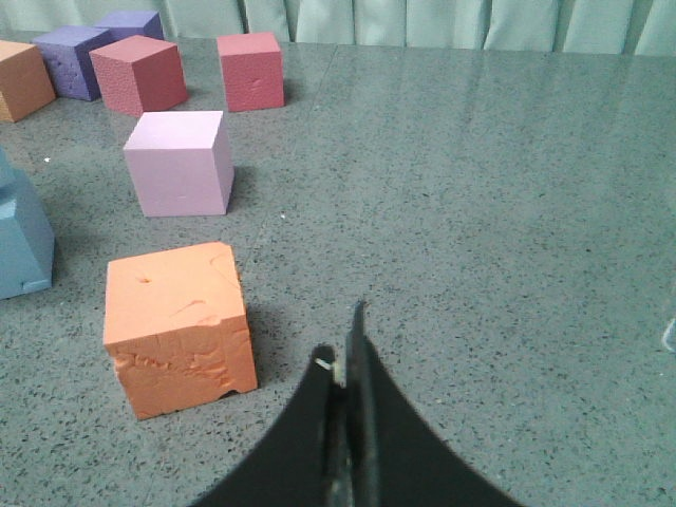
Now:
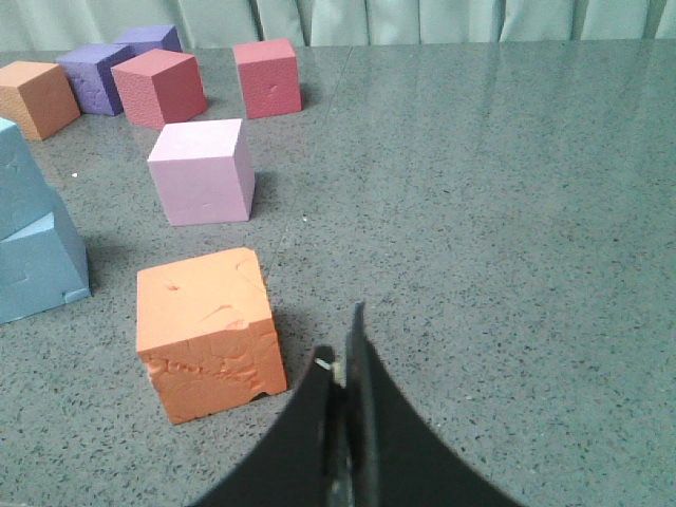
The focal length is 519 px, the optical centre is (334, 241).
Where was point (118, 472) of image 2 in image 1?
[79, 468]
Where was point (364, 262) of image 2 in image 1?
[341, 262]
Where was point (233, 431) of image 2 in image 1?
[201, 428]
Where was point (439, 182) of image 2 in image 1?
[419, 185]
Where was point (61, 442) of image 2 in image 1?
[21, 434]
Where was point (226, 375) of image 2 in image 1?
[195, 371]
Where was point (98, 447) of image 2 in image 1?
[59, 441]
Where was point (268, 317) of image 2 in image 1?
[242, 314]
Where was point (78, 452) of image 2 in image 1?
[38, 446]
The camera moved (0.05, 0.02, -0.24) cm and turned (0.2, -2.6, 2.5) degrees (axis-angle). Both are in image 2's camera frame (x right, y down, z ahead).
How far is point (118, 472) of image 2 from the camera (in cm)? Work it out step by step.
Match in image 1: (79, 468)
Lens distortion: small
Without the rotation = (79, 468) rotated by (-0.2, 2.6, -2.5) degrees = (117, 476)
Disparity in y = 476 - 472 = 4 px, too small to triangulate
Depth ~ 25.7 cm
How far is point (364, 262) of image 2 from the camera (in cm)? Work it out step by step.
Match in image 1: (341, 262)
Lens distortion: small
Without the rotation = (341, 262) rotated by (-0.2, 2.6, -2.5) degrees = (366, 263)
Disparity in x = 366 - 364 = 2 px, too small to triangulate
Depth ~ 36.4 cm
